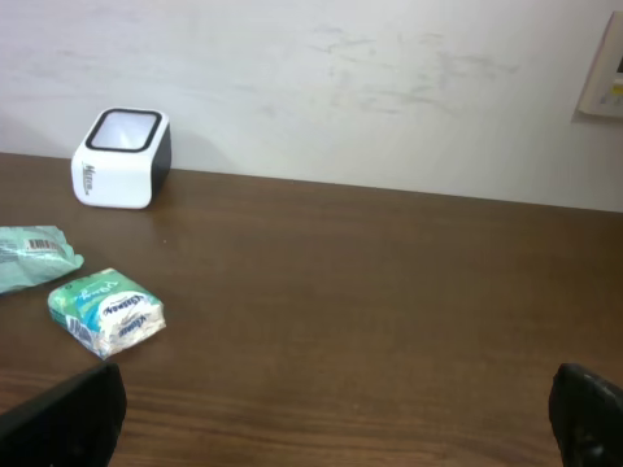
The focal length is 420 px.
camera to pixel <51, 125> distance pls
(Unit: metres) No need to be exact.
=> 0.61 metres
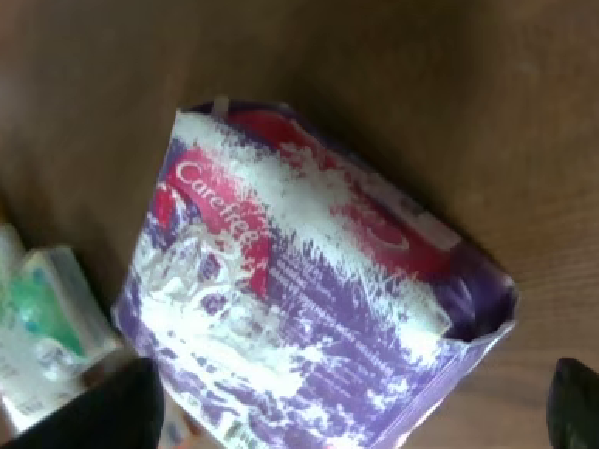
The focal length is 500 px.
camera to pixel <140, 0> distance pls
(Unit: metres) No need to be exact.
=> 0.26 metres
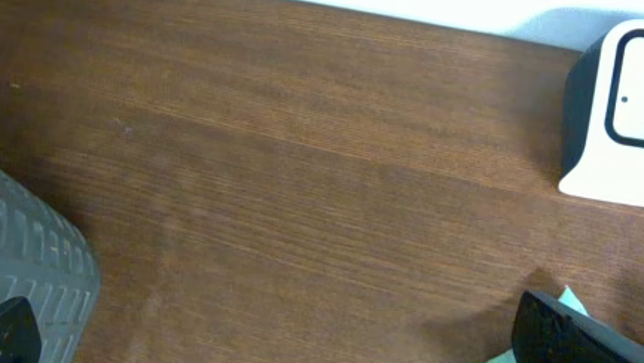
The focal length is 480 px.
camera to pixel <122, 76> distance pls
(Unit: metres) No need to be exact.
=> 0.45 metres
